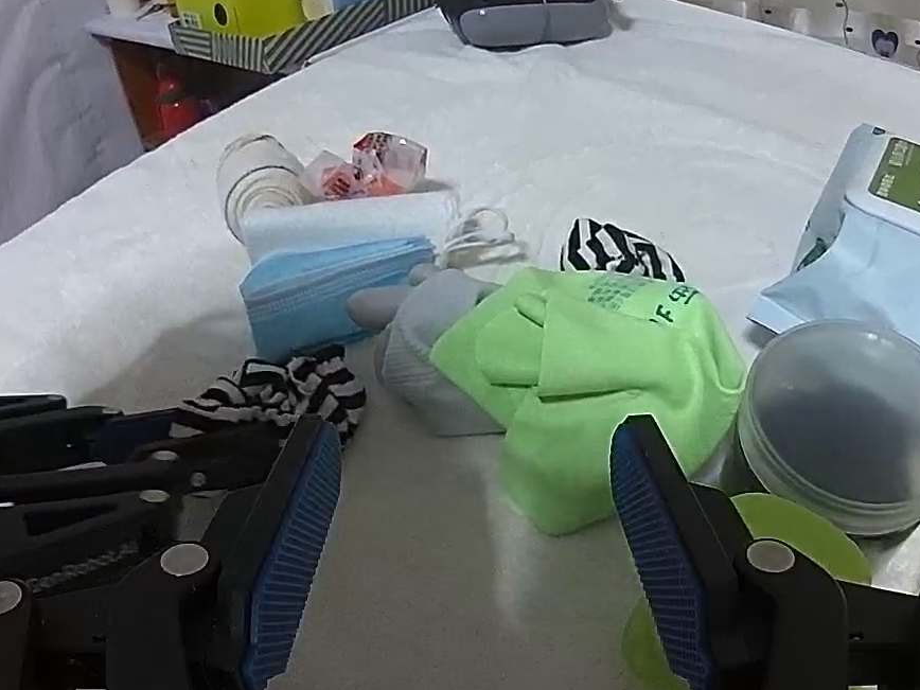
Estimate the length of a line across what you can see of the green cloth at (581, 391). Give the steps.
Real size: about 7.8 cm
Edges: (502, 437), (718, 314)
Size in the image = sqrt((718 - 502)^2 + (437 - 314)^2) = 249 px
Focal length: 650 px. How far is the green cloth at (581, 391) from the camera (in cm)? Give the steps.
Distance from the camera = focal length * real size / size in the image = 650 * 7.8 / 249 = 20.4 cm
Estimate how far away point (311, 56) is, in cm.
60.0
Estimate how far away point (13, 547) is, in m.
0.105
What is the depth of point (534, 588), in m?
0.184
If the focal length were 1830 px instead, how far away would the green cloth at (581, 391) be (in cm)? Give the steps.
Distance from the camera = focal length * real size / size in the image = 1830 * 7.8 / 249 = 57.3 cm
